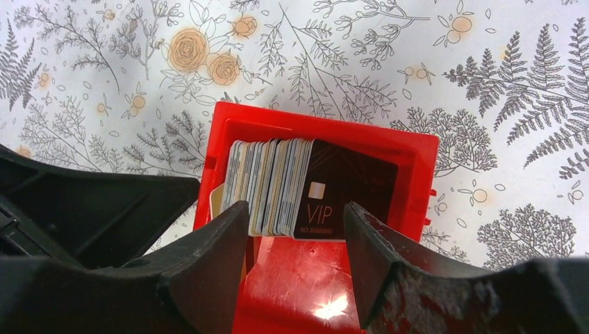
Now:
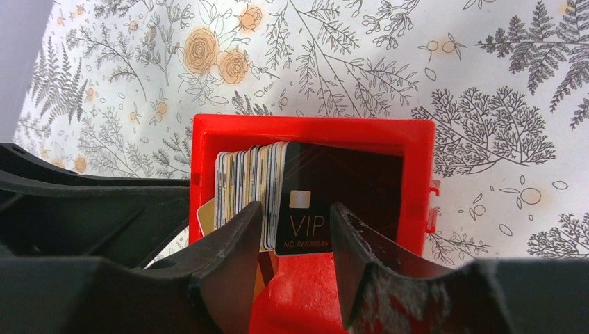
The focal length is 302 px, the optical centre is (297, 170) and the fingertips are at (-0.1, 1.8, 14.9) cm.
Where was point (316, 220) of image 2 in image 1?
[326, 210]
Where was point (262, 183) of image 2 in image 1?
[279, 173]
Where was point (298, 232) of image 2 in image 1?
[312, 219]
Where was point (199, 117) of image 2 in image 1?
[221, 104]
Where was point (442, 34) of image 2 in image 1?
[416, 63]
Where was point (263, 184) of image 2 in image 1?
[279, 175]
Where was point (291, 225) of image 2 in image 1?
[307, 213]
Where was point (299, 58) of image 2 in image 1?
[292, 69]
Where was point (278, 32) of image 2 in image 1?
[272, 42]
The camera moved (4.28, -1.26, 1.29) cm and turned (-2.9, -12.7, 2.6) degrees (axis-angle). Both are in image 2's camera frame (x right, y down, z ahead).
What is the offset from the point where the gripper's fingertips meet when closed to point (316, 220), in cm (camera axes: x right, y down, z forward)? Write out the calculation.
Match in image 1: (326, 210)
Lens distortion: small
Corrected for the turn = (326, 210) rotated by (2.9, 12.7, -2.6) degrees = (397, 193)
Parallax in x = 397 - 316 = 81 px
Pixels from centre = 397 - 297 = 100 px
Depth = (focal length * move right - pixels from centre * move ahead) / parallax = (302 * 4.28 - 100 * 1.29) / 81 = (1292.56 - 129) / 81 = 1163.56 / 81 = 14.4 cm
Right of the camera = (x - centre x) * depth / focal length = (316 - 297) * 14.4 / 302 = 0.9 cm
Down from the camera = (y - centre y) * depth / focal length = (220 - 170) * 14.4 / 302 = 2.4 cm
Offset = (right, down, depth) - fingertips = (0.9, 2.4, 14.4) - (-0.1, 1.8, 14.9) = (1.0, 0.6, -0.5) cm
Between the fingers? yes
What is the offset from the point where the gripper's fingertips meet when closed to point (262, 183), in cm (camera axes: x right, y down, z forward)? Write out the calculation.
Match in image 1: (279, 173)
Lens distortion: small
Corrected for the turn = (279, 173) rotated by (2.9, 12.7, -2.6) degrees = (346, 157)
Parallax in x = 346 - 262 = 84 px
Pixels from centre = 346 - 297 = 49 px
Depth = (focal length * move right - pixels from centre * move ahead) / parallax = (302 * 4.28 - 49 * 1.29) / 84 = (1292.56 - 63.21) / 84 = 1229.35 / 84 = 14.6 cm
Right of the camera = (x - centre x) * depth / focal length = (262 - 297) * 14.6 / 302 = -1.7 cm
Down from the camera = (y - centre y) * depth / focal length = (183 - 170) * 14.6 / 302 = 0.6 cm
Offset = (right, down, depth) - fingertips = (-1.7, 0.6, 14.6) - (-0.1, 1.8, 14.9) = (-1.6, -1.2, -0.3) cm
Between the fingers? maybe
